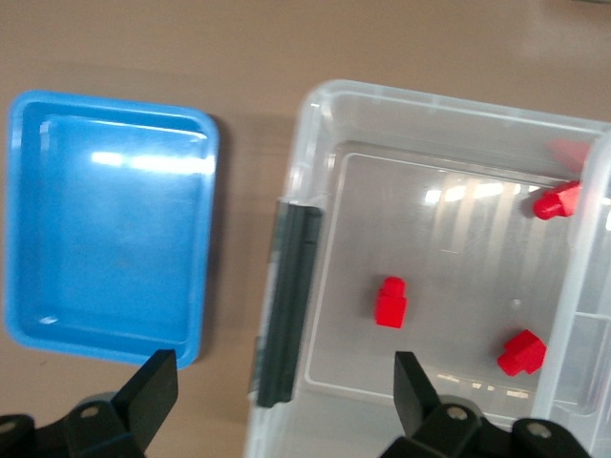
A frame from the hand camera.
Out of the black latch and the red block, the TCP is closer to the black latch.
